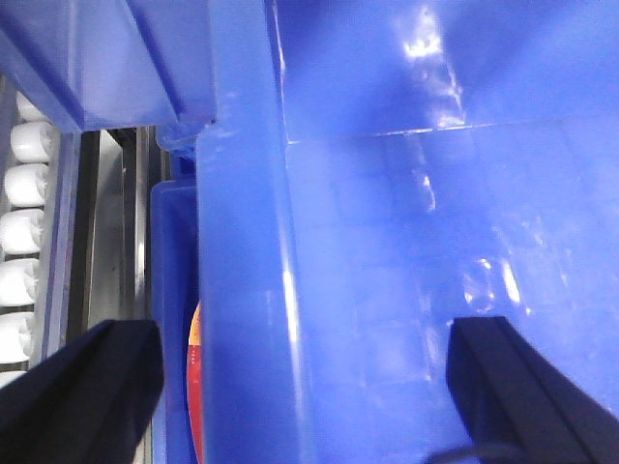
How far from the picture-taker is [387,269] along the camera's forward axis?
0.278 metres

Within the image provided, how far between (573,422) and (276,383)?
61mm

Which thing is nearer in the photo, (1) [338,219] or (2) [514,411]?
(2) [514,411]

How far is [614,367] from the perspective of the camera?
0.259 metres

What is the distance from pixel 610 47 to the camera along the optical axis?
0.259 metres

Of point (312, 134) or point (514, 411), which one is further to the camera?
point (312, 134)

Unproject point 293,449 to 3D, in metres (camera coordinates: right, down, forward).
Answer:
(-0.001, 0.053, 0.106)

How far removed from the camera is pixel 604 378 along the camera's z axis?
261 millimetres

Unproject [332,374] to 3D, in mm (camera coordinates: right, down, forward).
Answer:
(19, 89, 263)

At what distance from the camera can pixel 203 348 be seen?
11.6cm

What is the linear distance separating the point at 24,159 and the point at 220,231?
0.292 meters

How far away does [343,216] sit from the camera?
11.36 inches

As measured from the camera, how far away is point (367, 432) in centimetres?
25.0

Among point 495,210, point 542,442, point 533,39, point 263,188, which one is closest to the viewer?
point 542,442

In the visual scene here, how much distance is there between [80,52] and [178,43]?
0.057 m

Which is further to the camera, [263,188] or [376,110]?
[376,110]

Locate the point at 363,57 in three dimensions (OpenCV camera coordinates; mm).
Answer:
(33, -79, 245)

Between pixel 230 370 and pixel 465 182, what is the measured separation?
0.242 metres

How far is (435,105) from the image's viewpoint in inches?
11.56

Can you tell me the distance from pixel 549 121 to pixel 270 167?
0.255 metres

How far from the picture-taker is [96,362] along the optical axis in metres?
0.095

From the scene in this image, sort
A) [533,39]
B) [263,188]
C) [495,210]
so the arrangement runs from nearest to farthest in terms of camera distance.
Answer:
[263,188], [533,39], [495,210]

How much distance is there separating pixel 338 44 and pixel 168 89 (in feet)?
0.404
